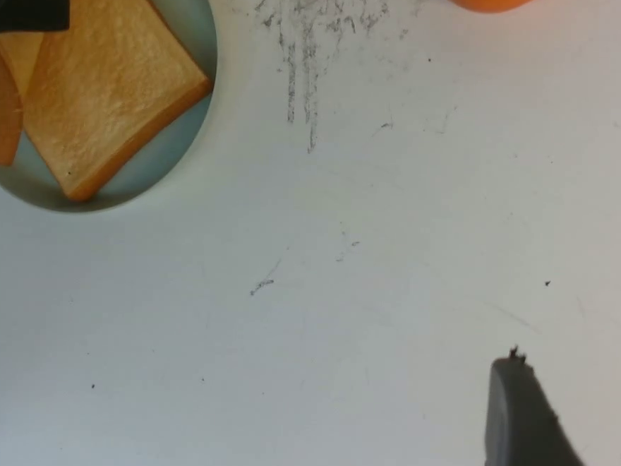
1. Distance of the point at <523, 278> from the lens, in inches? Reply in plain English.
The point at <523, 278> is at a depth of 13.8 in.
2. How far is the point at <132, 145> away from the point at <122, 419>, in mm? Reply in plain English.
The estimated distance from the point at <122, 419> to the point at <132, 145> is 173 mm.
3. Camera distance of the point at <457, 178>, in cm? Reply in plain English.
The distance from the camera to the point at <457, 178> is 36.3 cm.
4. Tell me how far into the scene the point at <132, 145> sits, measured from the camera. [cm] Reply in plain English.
From where the picture was taken, the point at <132, 145> is about 40.2 cm away.
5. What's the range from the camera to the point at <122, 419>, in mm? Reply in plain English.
The point at <122, 419> appears at a camera distance of 409 mm.
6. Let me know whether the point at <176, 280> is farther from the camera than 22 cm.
yes
